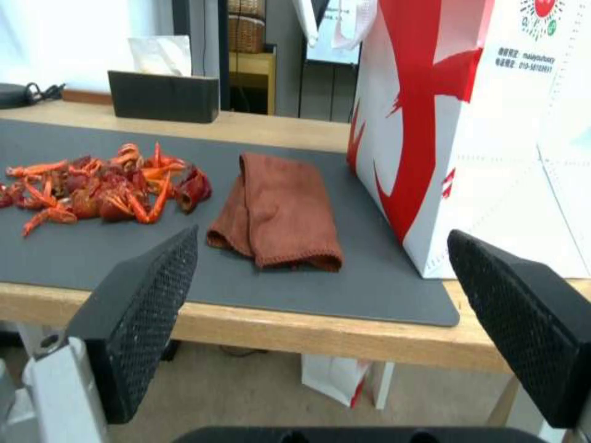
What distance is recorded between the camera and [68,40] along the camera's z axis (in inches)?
30.96

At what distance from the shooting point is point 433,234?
0.28 metres

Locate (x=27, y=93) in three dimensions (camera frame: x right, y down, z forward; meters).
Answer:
(-0.636, -0.233, 0.708)

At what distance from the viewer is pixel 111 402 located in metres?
0.07

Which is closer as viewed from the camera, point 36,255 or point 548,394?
point 548,394

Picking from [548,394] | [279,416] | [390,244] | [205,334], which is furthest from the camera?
[279,416]

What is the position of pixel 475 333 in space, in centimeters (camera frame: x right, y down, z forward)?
(15.0, 6.9, 24.8)

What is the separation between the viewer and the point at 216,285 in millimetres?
264

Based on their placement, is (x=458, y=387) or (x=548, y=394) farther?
(x=458, y=387)

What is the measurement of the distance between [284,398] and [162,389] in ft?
1.38

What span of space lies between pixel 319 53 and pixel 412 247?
7.140 ft

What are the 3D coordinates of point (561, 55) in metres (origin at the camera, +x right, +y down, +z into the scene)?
(0.220, -0.105, 0.246)

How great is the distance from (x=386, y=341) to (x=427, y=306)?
5.4cm

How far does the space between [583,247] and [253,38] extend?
92.53 inches

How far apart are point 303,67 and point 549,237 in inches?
101.62

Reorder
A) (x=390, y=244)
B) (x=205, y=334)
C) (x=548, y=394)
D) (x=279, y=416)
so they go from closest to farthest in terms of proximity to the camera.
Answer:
(x=548, y=394), (x=205, y=334), (x=390, y=244), (x=279, y=416)

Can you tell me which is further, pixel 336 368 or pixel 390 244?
pixel 336 368

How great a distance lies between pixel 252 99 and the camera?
2480 millimetres

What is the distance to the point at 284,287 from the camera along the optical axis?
26.9cm

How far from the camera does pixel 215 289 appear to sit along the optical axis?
259mm

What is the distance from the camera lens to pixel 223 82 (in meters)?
1.39

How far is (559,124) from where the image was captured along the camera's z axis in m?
0.26

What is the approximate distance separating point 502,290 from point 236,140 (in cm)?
59.0
